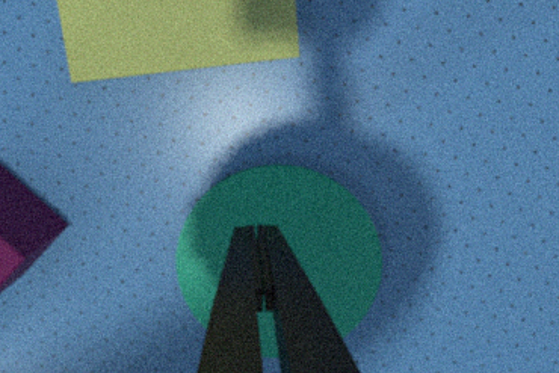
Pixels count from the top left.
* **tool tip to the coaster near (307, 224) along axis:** 3 cm
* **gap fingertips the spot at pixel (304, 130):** 5 cm
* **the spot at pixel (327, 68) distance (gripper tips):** 8 cm
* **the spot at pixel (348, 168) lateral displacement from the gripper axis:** right 4 cm
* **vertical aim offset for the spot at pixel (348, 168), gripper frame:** up 1 cm
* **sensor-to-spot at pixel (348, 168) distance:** 19 cm
